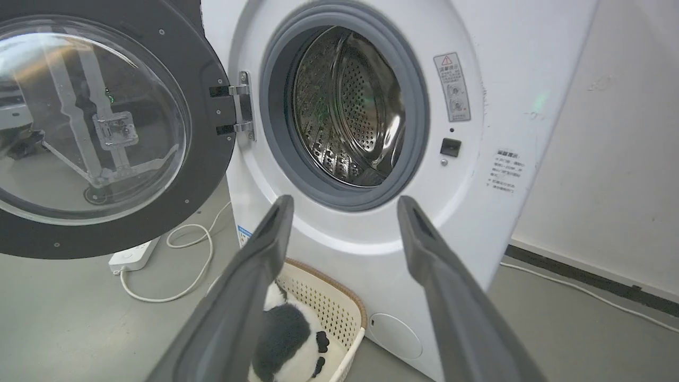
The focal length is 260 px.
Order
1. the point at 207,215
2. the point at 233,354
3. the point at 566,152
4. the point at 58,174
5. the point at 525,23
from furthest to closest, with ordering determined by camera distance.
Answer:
the point at 207,215 > the point at 566,152 > the point at 58,174 > the point at 525,23 > the point at 233,354

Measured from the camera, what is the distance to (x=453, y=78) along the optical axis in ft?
0.999

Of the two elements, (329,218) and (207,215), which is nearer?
(329,218)

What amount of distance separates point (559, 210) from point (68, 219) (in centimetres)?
109.7

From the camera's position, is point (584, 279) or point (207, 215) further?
point (207, 215)

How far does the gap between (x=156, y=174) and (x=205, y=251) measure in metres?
0.460

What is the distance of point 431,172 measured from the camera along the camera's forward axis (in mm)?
364

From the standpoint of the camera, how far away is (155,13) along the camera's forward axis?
0.385 meters

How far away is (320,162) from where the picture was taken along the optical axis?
59.4 cm

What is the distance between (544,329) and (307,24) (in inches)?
33.63

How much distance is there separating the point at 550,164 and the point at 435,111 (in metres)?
0.583

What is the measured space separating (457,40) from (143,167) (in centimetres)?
50.8

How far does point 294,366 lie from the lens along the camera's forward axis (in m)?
0.450

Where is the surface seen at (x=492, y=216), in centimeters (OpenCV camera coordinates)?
(18.8, 3.4, 31.7)

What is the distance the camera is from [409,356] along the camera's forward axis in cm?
51.0

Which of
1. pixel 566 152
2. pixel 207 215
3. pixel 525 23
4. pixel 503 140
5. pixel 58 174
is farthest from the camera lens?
pixel 207 215

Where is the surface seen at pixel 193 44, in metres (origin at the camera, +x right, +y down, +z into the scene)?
(-0.244, -0.242, 0.433)

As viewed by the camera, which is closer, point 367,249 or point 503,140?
point 503,140

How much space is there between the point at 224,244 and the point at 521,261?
0.977 m

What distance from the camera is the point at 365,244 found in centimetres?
48.1

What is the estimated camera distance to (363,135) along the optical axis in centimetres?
82.3

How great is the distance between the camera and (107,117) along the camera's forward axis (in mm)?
373

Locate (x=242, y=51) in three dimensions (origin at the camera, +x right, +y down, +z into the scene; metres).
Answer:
(-0.184, -0.262, 0.499)
